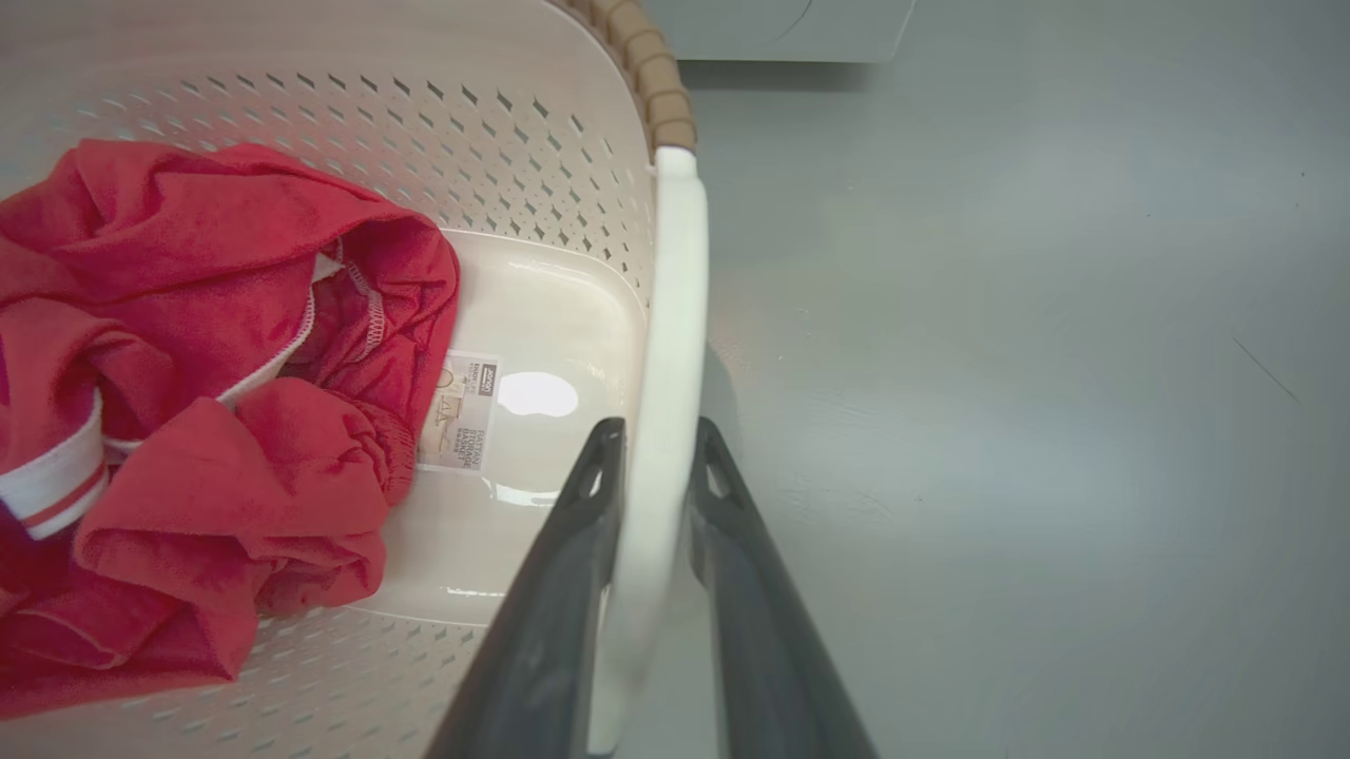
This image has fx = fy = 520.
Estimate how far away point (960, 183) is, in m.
0.233
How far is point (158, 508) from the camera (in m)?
0.149
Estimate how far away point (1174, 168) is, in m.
0.218
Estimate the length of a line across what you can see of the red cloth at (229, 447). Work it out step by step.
Real size ≈ 19.9 cm
Opposite edges: (229, 149), (229, 678)
Size in pixels = 678 − 149 = 529 px
